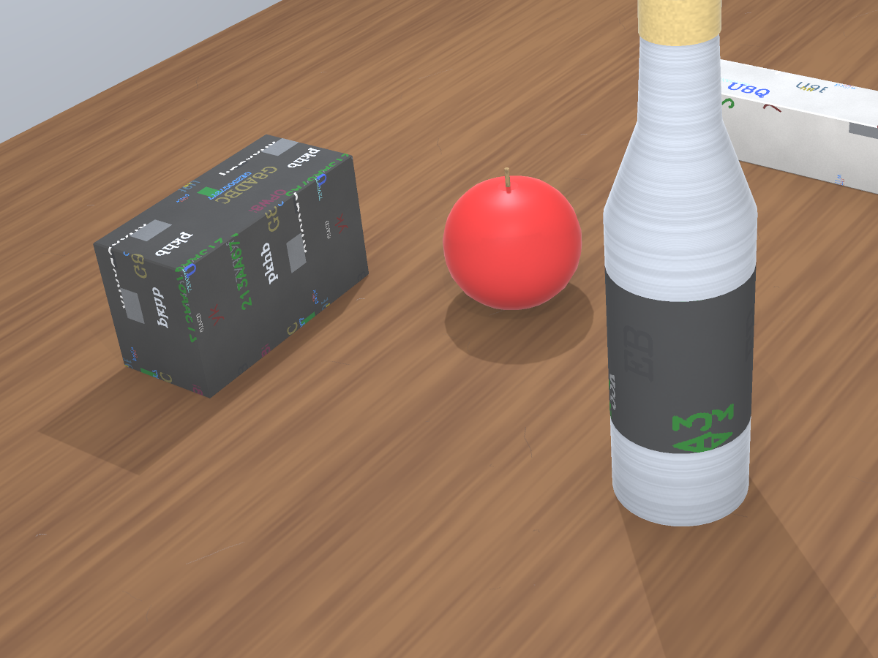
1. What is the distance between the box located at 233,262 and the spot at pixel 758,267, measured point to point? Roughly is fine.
~11 inches
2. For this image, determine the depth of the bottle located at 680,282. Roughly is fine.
~22 inches
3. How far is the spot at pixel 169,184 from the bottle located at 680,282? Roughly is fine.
~19 inches
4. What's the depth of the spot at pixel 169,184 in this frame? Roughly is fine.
~37 inches
